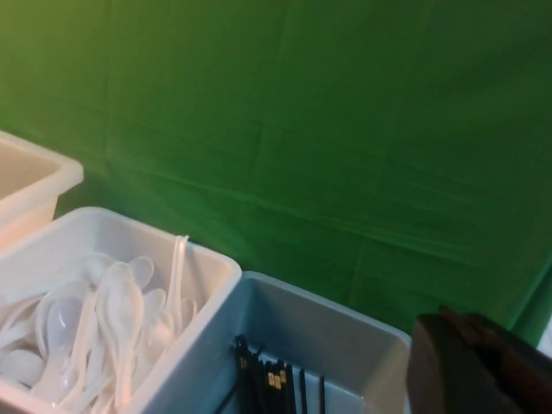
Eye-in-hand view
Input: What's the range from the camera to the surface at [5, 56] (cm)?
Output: 65.1 centimetres
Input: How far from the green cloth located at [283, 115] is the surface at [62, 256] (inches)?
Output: 12.2 inches
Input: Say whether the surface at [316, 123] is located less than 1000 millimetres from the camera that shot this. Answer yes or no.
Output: Yes
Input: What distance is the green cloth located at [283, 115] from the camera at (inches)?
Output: 21.6 inches
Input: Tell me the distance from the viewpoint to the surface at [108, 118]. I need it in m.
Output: 0.630 metres
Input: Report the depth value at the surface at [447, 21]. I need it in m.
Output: 0.463 metres
